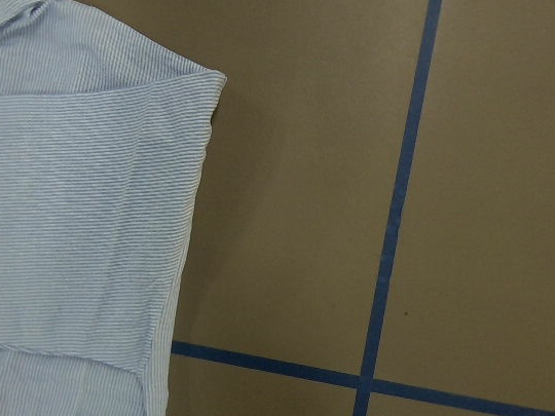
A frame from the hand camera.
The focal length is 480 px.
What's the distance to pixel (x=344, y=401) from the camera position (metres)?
Approx. 0.352 metres.
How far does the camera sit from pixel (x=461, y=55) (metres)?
Approx. 0.366 metres.
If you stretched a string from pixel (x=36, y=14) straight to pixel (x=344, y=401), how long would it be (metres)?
Approx. 0.372 metres.
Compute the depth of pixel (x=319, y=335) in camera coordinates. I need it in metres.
Approx. 0.355 metres.
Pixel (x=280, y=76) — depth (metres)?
Approx. 0.366 metres.
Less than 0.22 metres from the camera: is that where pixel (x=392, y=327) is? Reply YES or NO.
NO.
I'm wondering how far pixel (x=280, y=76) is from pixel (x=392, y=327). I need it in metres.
Approx. 0.208 metres.
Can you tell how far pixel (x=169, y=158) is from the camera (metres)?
Approx. 0.337 metres.
